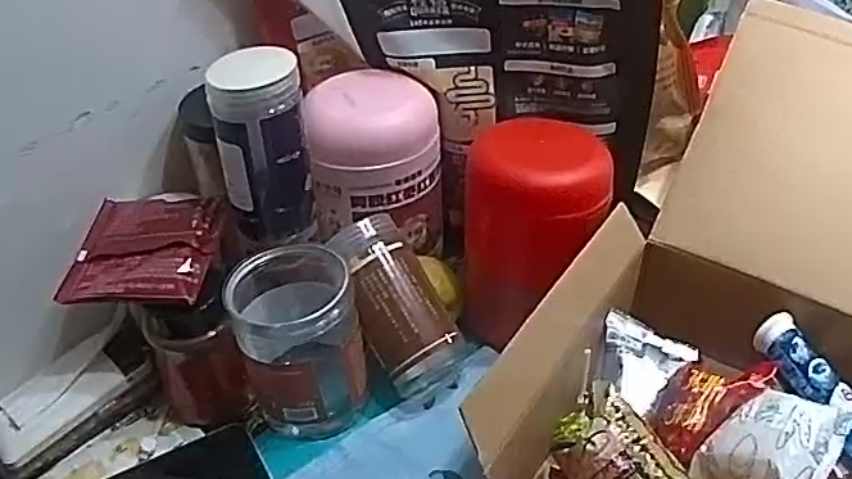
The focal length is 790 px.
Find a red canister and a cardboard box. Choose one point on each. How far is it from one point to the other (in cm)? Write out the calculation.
Red canister: pixel (536, 199), depth ≈ 49.3 cm
Cardboard box: pixel (829, 181), depth ≈ 51.2 cm
Gap across the image ≈ 21.9 cm
Depth gap = 51.2 - 49.3 = 1.9 cm
Straight-line distance = sqrt(gap across the image^2 + depth gap^2) = sqrt(21.9^2 + 1.9^2) = 22.0 cm
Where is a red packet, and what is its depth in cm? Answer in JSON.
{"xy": [144, 252], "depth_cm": 50.1}
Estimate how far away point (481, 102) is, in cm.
56.9
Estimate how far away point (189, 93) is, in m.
0.548
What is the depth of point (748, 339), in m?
0.544
